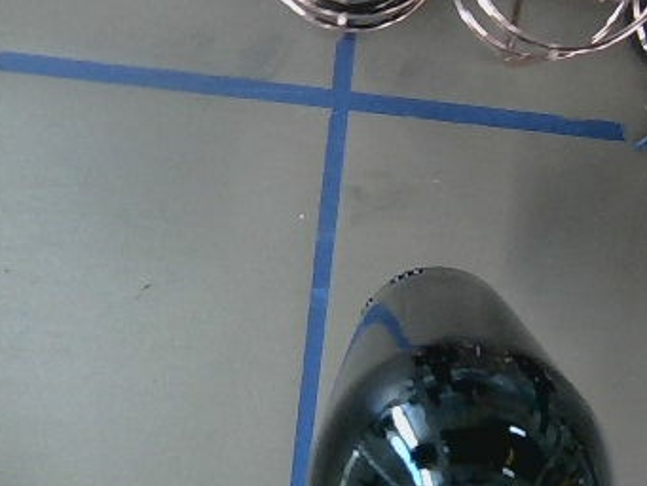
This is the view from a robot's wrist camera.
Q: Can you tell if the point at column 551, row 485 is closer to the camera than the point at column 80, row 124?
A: yes
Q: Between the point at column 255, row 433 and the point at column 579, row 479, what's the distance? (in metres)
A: 0.323 meters
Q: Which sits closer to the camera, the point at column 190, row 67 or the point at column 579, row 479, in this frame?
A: the point at column 579, row 479
